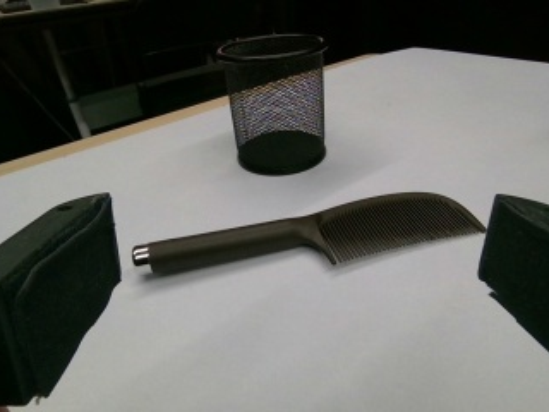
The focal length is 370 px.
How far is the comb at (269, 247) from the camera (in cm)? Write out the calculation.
Actual size: about 20.8 cm
Edges: (152, 271), (463, 208)
Size in the image = sqrt((463 - 152)^2 + (271 - 208)^2) = 317 px
Distance = focal length * actual size / size in the image = 370 * 20.8 / 317 = 24.3 cm
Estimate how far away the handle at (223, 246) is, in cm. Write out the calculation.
Actual size: about 10.4 cm
Edges: (135, 262), (304, 232)
Size in the image = sqrt((304 - 135)^2 + (262 - 232)^2) = 172 px
Distance = focal length * actual size / size in the image = 370 * 10.4 / 172 = 22.4 cm
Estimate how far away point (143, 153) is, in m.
0.389
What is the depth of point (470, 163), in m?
0.310
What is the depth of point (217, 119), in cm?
45.2
